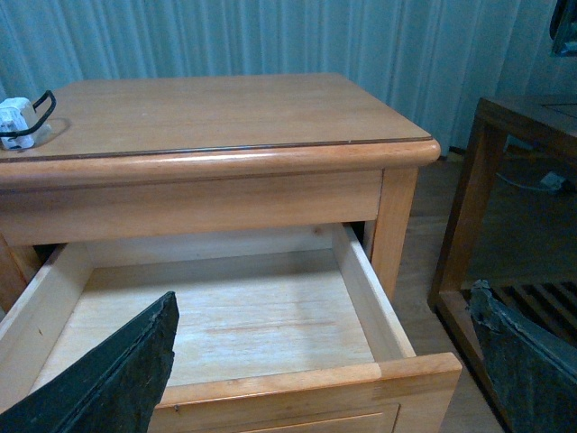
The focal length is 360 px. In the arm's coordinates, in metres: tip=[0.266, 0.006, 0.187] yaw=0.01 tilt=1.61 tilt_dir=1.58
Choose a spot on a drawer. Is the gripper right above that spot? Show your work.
Drawer: at (361, 298)
Where the gripper would land: below the image
Gap right in the image: about 0.064 m
Gap up in the image: about 0.225 m
Image right, in the arm's axes = (cos(yaw), sin(yaw)) = (cos(0.01), sin(0.01)) = (1.000, 0.010)
Image up, in the arm's axes = (-sin(yaw), cos(yaw)) = (-0.010, 1.000)
Move = gap right * image right + gap up * image up = 0.064 * (1.000, 0.010) + 0.225 * (-0.010, 1.000) = (0.062, 0.226) m
Goal = tip + move = (0.266, 0.006) + (0.062, 0.226) = (0.328, 0.232) m
Distance to move = sqrt(0.062^2 + 0.226^2) = 0.234 m
Lined up (within 0.02 m)? 0.234 >= 0.02, so no
